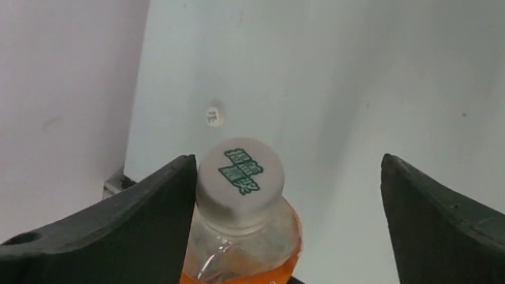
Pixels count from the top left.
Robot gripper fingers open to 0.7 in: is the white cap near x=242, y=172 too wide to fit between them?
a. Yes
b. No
a

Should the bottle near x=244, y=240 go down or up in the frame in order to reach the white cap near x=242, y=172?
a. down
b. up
b

